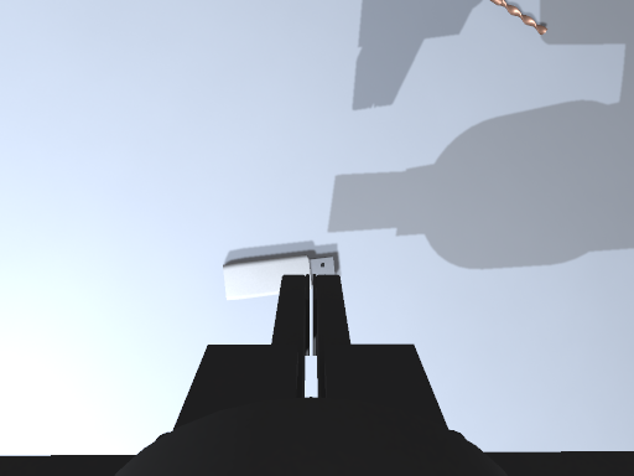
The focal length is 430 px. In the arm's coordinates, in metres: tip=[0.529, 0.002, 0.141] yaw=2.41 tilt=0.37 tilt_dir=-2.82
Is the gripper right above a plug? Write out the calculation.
Plug: pixel (269, 274)
Where the gripper would land: (281, 276)
Error right in the image ≈ -0.006 m
Error up in the image ≈ 0.002 m
Image right, in the arm's axes = (cos(yaw), sin(yaw)) = (cos(2.41), sin(2.41)) = (-0.744, 0.668)
Image up, in the arm's axes = (-sin(yaw), cos(yaw)) = (-0.668, -0.744)
Move = error right * image right + error up * image up = -0.006 * (-0.744, 0.668) + 0.002 * (-0.668, -0.744) = (0.003, -0.005) m
Goal = tip + move = (0.529, 0.002) + (0.003, -0.005) = (0.532, -0.003) m
Length of the move = sqrt(0.003^2 + (-0.005)^2) = 0.006 m
Lined up (within 0.02 m)? 0.006 < 0.02, so yes
